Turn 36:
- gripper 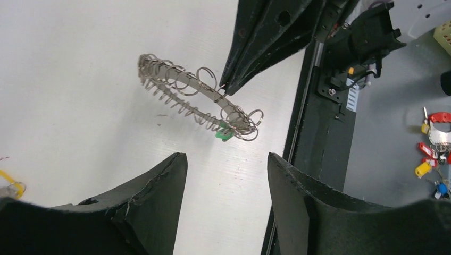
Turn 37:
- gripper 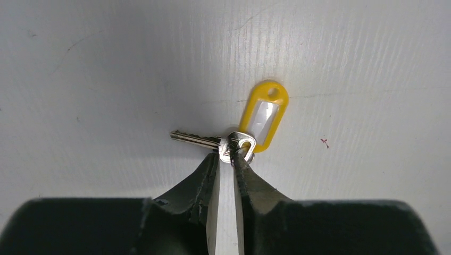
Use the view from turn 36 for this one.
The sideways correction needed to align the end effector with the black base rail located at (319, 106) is 19.1 centimeters to the right.
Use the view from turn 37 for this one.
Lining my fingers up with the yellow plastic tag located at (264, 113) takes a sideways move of 2.3 centimeters to the right.
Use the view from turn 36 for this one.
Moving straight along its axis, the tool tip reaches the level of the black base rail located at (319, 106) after 26.6 centimeters.
